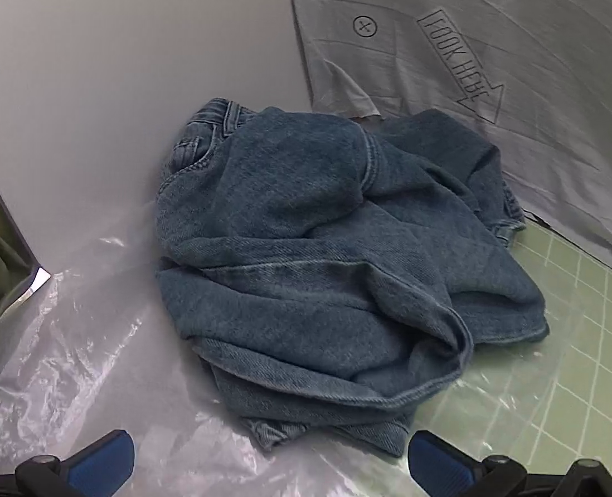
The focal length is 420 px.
distant one of the spot at pixel [370, 286], the spot at pixel [452, 120]:
the spot at pixel [452, 120]
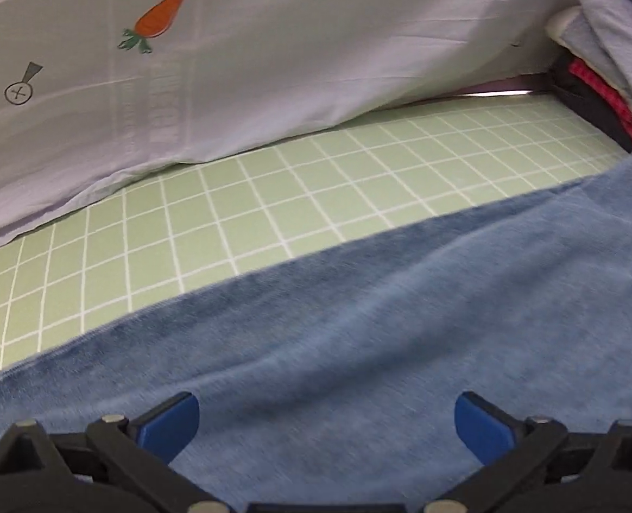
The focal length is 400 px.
distant one of the spot at pixel [159, 135], the spot at pixel [380, 398]:
the spot at pixel [159, 135]
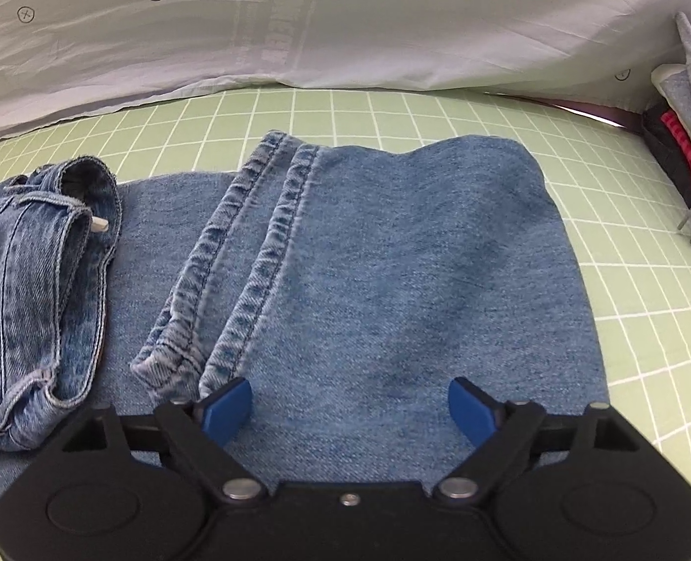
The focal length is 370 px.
distant one of the spot at pixel [530, 242], the spot at pixel [369, 476]:
the spot at pixel [530, 242]
